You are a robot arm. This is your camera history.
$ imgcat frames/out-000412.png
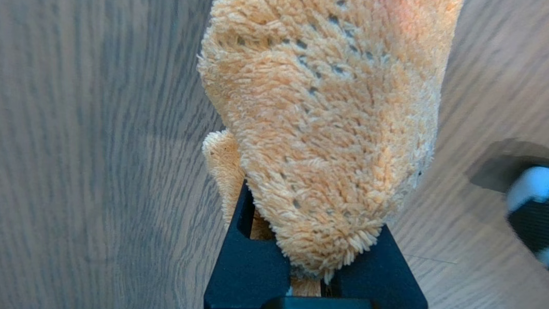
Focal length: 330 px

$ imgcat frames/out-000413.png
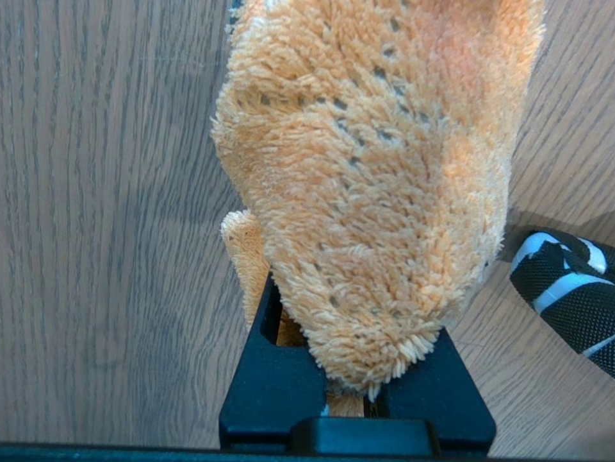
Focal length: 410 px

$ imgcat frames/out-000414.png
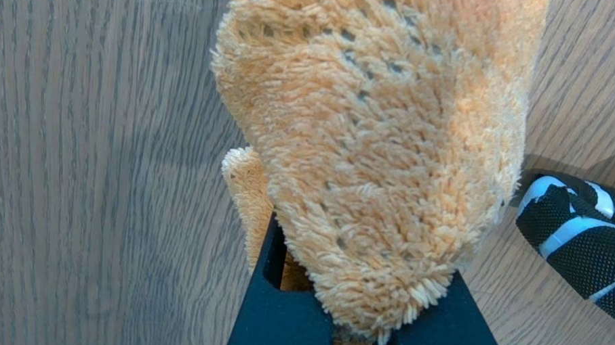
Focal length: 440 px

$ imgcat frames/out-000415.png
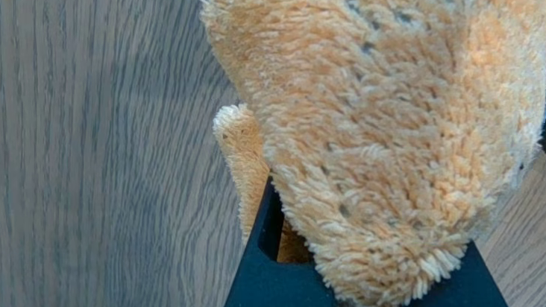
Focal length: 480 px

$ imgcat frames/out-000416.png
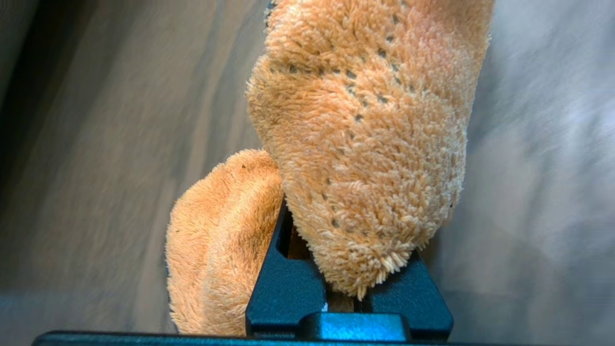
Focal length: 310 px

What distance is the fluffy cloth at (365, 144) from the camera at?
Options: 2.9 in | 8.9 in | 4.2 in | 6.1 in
2.9 in
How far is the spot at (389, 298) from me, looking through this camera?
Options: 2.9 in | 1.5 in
2.9 in
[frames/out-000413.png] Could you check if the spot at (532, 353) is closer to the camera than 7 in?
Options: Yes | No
No
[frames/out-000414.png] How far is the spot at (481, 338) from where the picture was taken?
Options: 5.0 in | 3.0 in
3.0 in
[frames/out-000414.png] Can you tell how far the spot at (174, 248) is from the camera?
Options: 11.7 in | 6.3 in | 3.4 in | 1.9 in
11.7 in
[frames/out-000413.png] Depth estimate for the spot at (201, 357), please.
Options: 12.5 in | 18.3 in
12.5 in
